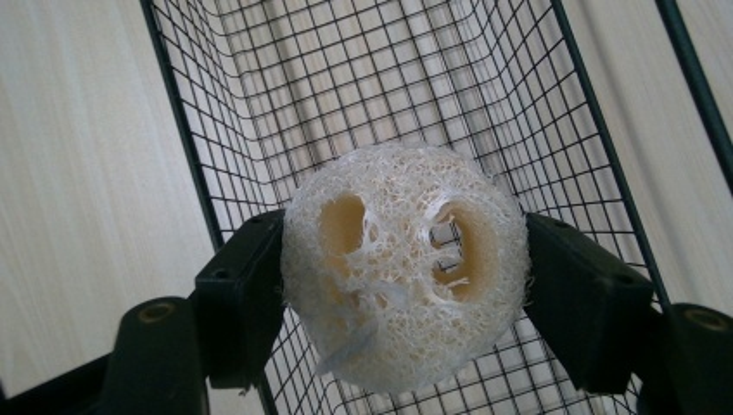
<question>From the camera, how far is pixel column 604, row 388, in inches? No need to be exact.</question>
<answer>3 in</answer>
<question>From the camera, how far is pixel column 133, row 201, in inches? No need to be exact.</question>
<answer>9 in</answer>
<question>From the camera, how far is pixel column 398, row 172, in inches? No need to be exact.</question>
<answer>3 in</answer>
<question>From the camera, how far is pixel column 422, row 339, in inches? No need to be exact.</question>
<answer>3 in</answer>
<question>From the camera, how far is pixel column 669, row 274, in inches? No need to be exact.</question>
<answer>8 in</answer>
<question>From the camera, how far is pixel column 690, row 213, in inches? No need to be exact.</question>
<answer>8 in</answer>
